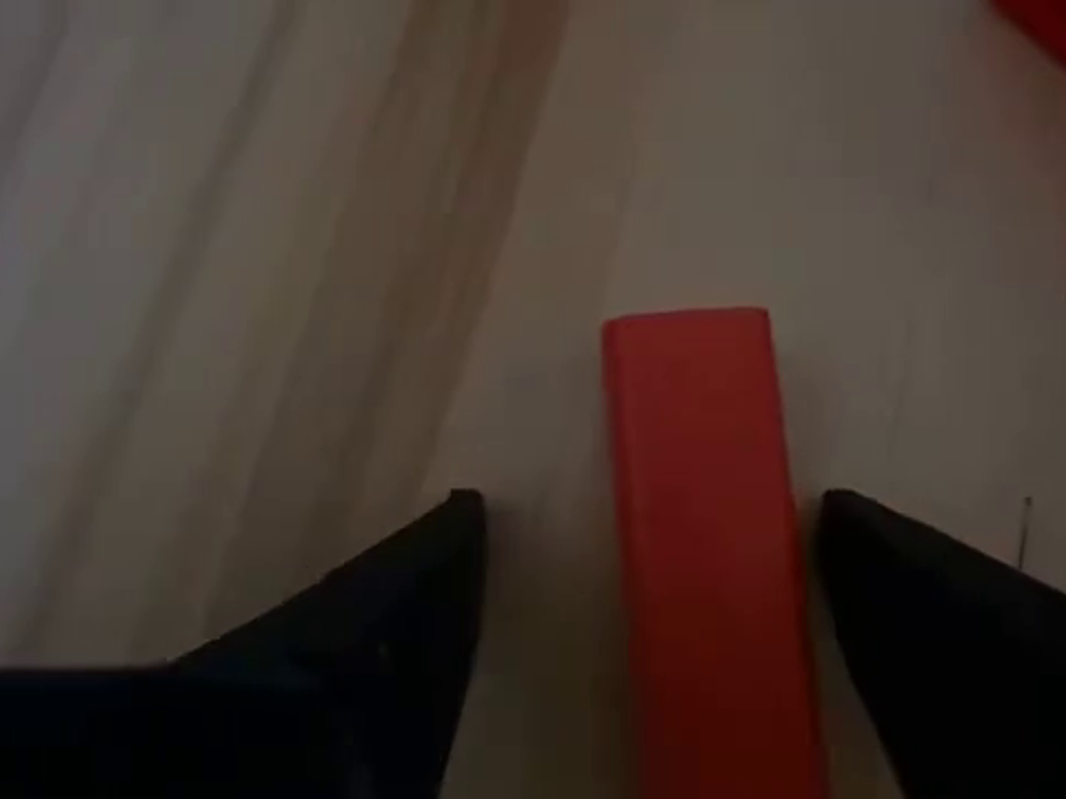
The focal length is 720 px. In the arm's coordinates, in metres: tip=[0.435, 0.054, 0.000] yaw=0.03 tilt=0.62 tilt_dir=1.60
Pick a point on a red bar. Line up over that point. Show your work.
Red bar: pixel (705, 533)
Where the gripper would land: (664, 530)
Error right in the image ≈ 0.003 m
Error up in the image ≈ -0.003 m
Image right, in the arm's axes = (cos(yaw), sin(yaw)) = (cos(0.03), sin(0.03)) = (1.000, 0.030)
Image up, in the arm's axes = (-sin(yaw), cos(yaw)) = (-0.030, 1.000)
Move = error right × image right + error up × image up = 0.003 × (1.000, 0.030) + (-0.003) × (-0.030, 1.000) = (0.003, -0.003) m
Goal = tip + move = (0.435, 0.054) + (0.003, -0.003) = (0.438, 0.051) m
Distance to move = √(0.003² + (-0.003)²) = 0.004 m
Lined up before moving (within 0.02 m)? 0.004 < 0.02, so yes
